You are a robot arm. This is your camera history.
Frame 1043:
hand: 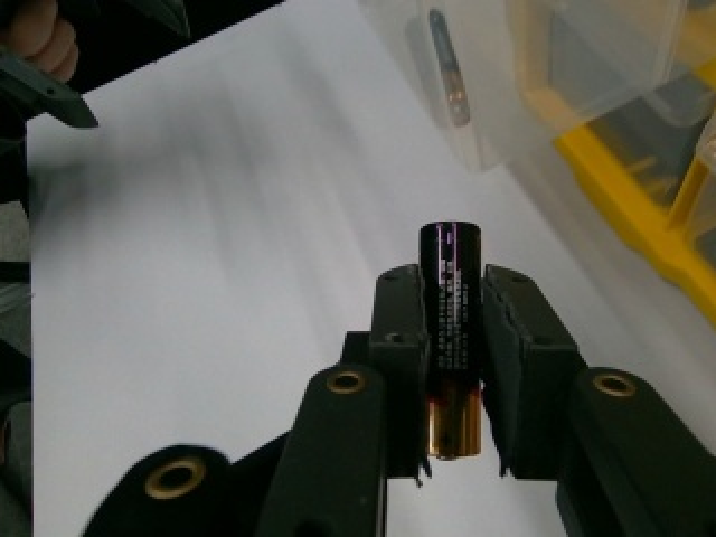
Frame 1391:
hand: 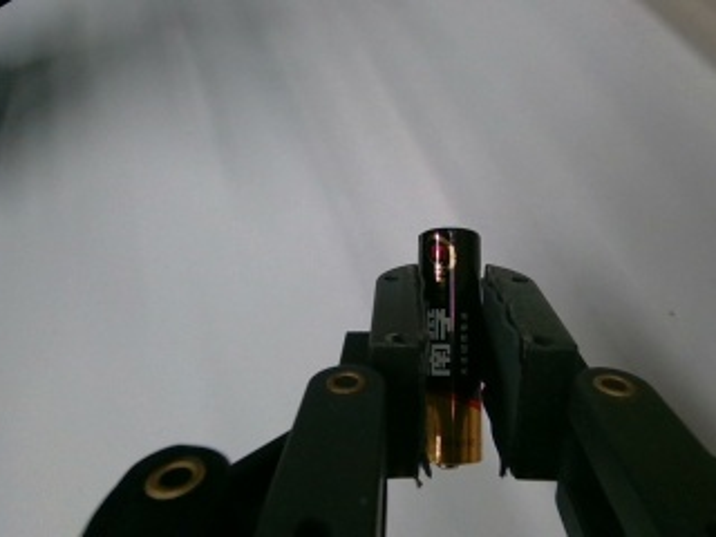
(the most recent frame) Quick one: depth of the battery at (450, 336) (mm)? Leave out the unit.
90
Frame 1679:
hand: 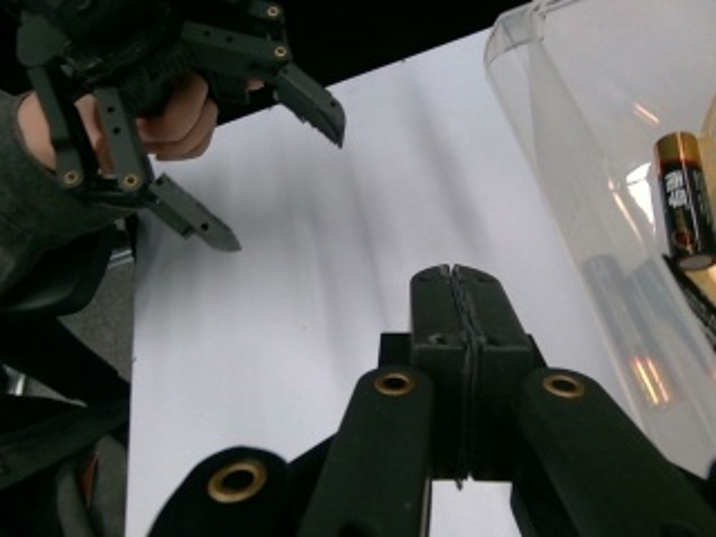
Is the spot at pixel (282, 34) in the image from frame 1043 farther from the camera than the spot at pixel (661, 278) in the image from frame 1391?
Yep
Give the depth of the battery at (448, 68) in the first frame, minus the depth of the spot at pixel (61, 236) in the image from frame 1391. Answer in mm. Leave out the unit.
-129
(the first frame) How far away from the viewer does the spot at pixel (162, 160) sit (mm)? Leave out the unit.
393
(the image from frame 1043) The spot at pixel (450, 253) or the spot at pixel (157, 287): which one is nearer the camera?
spot at pixel (450, 253)
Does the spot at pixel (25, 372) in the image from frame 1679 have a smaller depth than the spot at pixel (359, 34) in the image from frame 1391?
Nope
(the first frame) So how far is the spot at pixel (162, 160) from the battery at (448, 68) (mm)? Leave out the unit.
321
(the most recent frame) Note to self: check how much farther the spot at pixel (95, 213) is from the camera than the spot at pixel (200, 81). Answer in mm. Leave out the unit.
47
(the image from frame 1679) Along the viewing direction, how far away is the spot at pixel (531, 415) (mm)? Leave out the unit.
67
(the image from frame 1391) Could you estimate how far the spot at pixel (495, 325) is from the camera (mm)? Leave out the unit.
83
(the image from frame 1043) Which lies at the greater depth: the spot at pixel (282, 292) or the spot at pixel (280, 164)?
spot at pixel (280, 164)
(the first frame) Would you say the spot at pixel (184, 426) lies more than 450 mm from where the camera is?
Nope
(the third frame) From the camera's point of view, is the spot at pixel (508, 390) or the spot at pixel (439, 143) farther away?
spot at pixel (439, 143)
